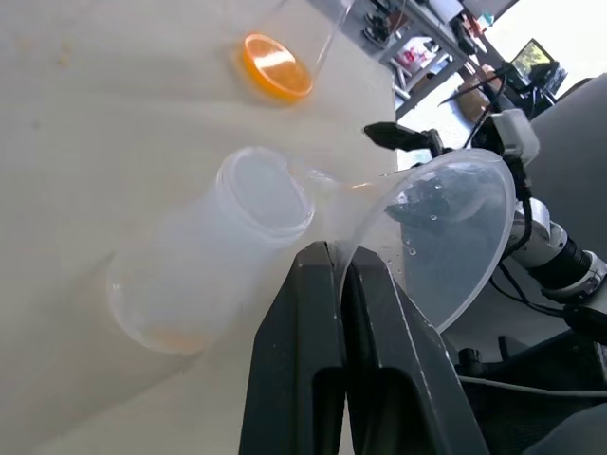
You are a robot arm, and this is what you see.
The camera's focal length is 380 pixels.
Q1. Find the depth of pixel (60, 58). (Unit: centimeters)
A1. Its depth is about 25.9 cm.

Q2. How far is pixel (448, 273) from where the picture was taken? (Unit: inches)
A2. Pixel (448, 273) sits about 5.2 in away.

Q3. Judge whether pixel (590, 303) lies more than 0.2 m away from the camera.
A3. Yep

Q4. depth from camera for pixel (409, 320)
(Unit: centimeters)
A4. About 6.5 cm from the camera.

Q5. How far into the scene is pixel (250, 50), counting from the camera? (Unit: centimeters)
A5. It's 39.8 cm away.

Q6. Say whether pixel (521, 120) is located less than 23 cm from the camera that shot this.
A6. Nope

